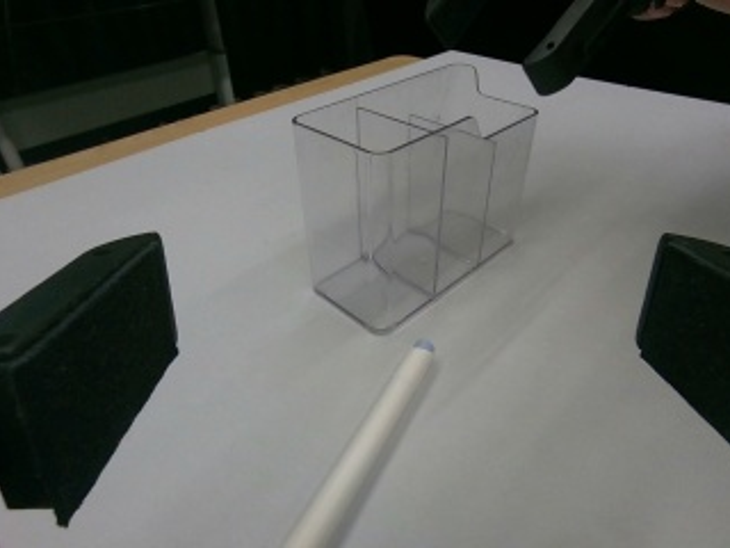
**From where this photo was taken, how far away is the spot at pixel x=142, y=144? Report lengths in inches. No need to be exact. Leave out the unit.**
21

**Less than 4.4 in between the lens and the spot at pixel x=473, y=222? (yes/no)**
no

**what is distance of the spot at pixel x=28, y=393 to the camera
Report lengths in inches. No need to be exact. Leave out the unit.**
2

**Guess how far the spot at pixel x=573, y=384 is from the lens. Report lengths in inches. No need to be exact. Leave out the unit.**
9

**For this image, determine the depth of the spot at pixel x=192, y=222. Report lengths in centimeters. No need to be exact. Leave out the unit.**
36

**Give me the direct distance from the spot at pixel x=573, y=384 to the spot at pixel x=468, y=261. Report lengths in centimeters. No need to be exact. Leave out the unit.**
9

